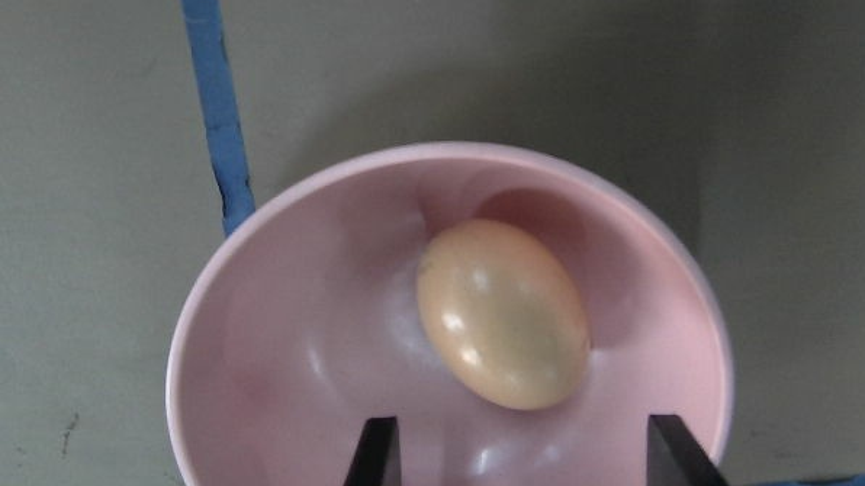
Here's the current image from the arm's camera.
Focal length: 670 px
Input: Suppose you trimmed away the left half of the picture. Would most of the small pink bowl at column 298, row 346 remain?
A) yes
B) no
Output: B
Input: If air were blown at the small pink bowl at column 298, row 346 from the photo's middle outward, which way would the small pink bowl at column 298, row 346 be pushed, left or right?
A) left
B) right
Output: A
